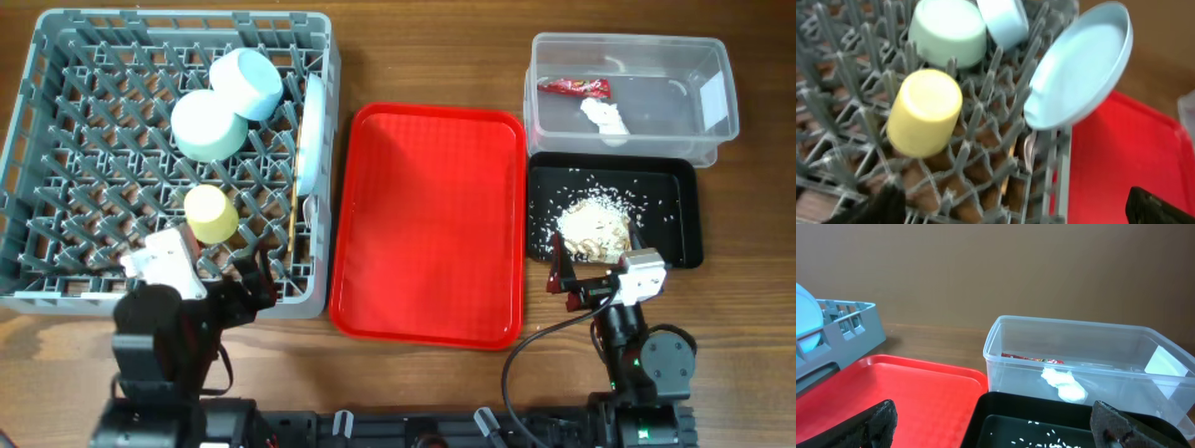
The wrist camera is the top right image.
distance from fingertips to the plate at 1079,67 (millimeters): 268
